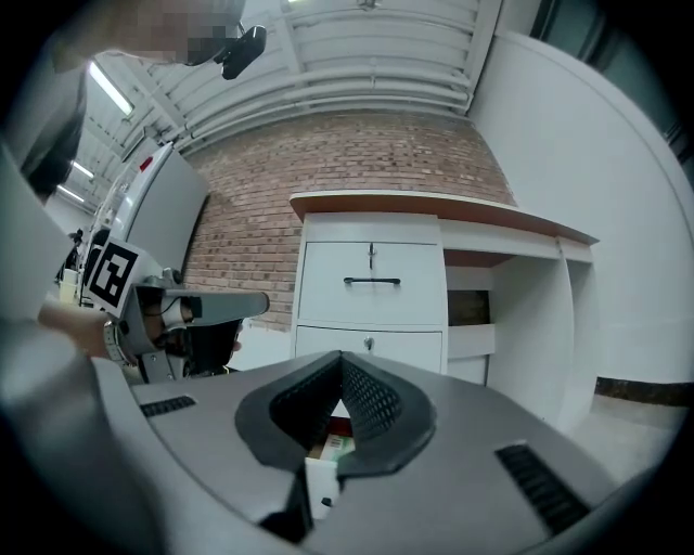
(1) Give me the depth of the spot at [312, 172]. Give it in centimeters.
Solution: 111.6 centimeters.
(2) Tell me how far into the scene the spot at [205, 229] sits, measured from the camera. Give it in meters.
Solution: 1.120 meters.
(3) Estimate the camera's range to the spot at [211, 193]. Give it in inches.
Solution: 48.1 inches.
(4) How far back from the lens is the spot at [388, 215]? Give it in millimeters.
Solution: 366 millimeters.
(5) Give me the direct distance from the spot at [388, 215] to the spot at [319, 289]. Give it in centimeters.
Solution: 23.6 centimeters.
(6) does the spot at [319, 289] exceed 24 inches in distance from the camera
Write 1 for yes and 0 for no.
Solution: 0
